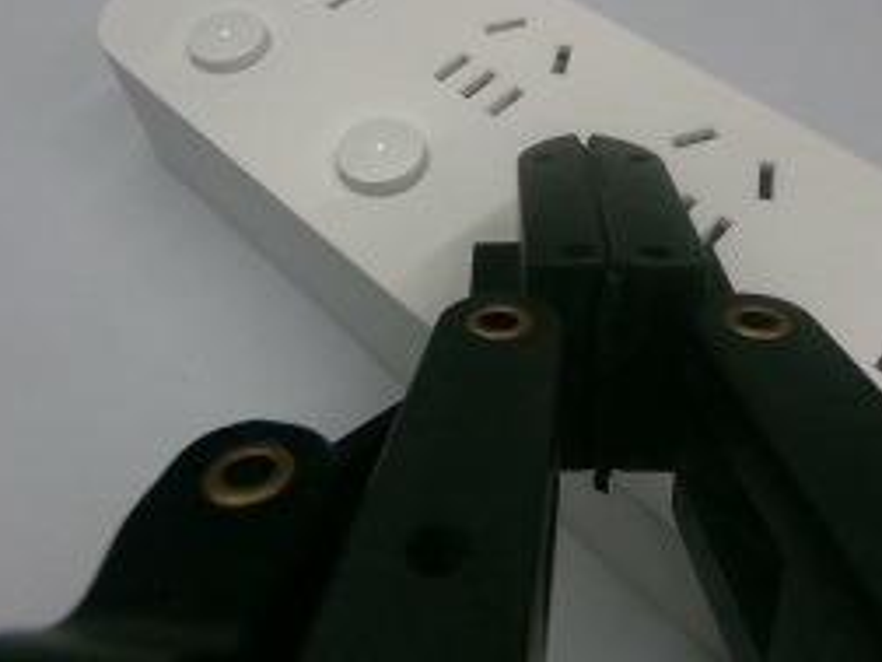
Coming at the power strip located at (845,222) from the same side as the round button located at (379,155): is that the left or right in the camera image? left
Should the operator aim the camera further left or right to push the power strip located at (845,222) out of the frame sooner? left
